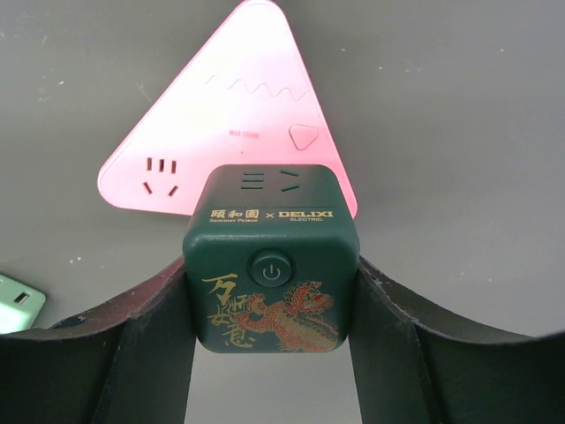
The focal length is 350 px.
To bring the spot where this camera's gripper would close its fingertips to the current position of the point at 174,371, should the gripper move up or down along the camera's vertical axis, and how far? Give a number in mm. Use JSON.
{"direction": "down", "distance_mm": 29}

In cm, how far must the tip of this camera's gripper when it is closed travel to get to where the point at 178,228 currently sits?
10.7

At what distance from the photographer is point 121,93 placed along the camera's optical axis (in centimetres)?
20.4

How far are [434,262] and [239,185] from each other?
20.1 cm

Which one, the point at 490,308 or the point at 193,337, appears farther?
the point at 490,308

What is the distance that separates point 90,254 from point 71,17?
14.2 centimetres

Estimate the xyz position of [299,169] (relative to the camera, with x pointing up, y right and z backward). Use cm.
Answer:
(2.0, 0.7, -14.8)

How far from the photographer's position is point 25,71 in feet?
0.64

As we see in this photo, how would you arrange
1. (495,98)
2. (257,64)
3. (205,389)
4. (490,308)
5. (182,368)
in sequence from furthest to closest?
(490,308) > (205,389) > (495,98) > (257,64) > (182,368)

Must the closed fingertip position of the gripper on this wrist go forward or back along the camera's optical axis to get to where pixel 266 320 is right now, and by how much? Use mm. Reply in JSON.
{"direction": "back", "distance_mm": 29}

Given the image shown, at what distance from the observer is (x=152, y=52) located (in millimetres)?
201

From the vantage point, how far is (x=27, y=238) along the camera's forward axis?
0.720 ft

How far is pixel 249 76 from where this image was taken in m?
0.18

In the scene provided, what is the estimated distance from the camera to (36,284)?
229mm

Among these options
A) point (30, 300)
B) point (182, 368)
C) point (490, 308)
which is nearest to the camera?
point (182, 368)

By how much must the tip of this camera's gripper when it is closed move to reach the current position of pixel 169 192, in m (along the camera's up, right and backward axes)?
(0.033, -0.059, -0.043)

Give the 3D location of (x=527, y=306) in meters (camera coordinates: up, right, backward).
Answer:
(-0.081, 0.215, -0.300)

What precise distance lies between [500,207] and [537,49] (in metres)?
0.11

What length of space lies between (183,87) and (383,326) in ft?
0.49

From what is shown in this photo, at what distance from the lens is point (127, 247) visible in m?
0.23

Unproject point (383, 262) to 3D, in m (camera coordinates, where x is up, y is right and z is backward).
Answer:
(-0.037, 0.077, -0.265)

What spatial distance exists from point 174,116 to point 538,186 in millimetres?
273

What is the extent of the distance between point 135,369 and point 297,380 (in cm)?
23.3

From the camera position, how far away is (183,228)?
9.18 inches

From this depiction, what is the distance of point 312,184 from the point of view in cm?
13.6
